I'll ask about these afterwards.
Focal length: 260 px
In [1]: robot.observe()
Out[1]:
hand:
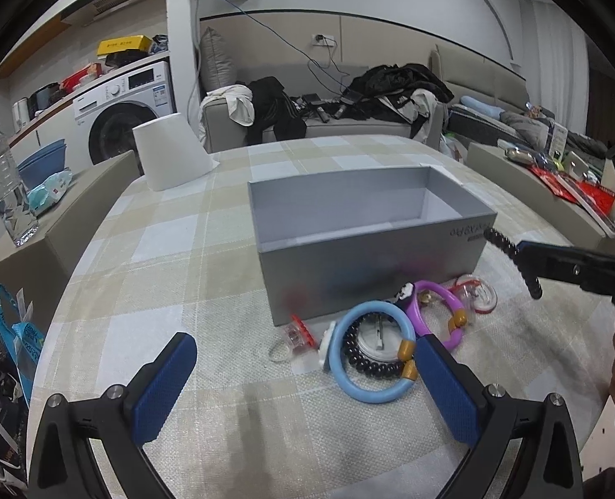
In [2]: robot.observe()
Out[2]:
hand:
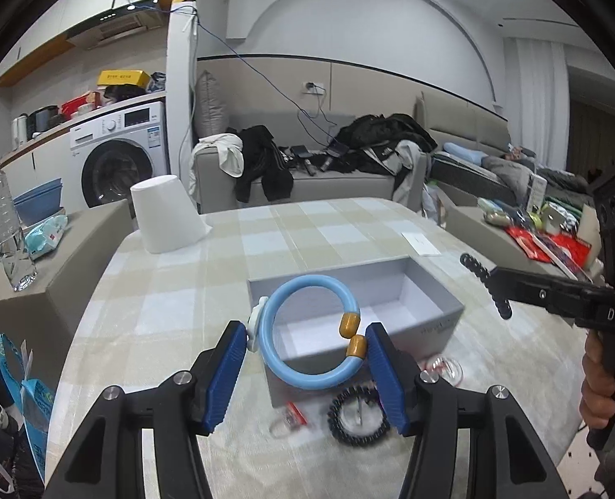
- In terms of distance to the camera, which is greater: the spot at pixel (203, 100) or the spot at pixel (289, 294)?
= spot at pixel (203, 100)
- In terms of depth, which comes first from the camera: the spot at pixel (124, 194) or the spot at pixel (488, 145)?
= spot at pixel (124, 194)
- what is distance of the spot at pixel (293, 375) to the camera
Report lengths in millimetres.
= 104
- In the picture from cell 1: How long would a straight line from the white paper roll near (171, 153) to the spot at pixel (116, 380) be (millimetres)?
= 348
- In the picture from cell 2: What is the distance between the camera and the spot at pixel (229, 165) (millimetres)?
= 1098
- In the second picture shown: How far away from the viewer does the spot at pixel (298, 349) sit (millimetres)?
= 235
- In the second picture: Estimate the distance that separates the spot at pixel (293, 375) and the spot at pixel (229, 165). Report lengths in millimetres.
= 1143
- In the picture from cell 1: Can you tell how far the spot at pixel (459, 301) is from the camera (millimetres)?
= 158
